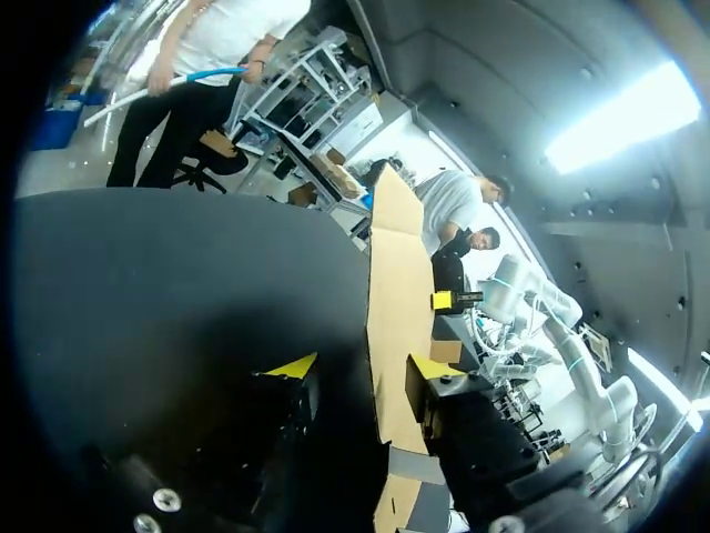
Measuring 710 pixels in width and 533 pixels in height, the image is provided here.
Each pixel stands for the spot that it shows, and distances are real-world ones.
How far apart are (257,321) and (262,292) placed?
55 mm

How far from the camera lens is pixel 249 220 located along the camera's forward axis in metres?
0.399

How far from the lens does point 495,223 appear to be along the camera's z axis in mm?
4214

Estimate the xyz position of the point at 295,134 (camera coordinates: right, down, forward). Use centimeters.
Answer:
(-100.0, -199.8, 280.9)

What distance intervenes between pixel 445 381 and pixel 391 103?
5005 mm

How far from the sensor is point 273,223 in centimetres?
46.9

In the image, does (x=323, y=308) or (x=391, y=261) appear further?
(x=323, y=308)

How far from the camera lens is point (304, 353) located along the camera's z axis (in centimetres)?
29.9

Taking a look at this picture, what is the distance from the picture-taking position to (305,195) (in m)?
2.021

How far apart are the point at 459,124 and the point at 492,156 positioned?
88.2cm

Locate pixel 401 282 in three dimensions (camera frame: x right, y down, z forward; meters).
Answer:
(0.029, 0.007, 0.190)

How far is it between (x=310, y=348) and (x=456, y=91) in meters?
4.658

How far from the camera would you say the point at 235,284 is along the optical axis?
278 millimetres

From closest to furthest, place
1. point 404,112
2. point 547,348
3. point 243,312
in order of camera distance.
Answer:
point 243,312 → point 547,348 → point 404,112

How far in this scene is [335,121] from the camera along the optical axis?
10.056 ft

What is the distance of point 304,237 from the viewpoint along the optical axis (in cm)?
54.9

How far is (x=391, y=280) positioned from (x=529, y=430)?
6615mm

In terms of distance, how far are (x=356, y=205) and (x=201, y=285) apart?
151.1cm

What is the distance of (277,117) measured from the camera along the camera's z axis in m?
2.276

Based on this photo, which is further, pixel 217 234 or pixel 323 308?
pixel 323 308

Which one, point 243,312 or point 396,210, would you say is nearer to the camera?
point 396,210

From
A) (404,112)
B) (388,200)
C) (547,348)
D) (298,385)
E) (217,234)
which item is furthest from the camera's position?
(404,112)

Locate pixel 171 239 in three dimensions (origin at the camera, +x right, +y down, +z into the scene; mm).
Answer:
(-249, -45, 220)
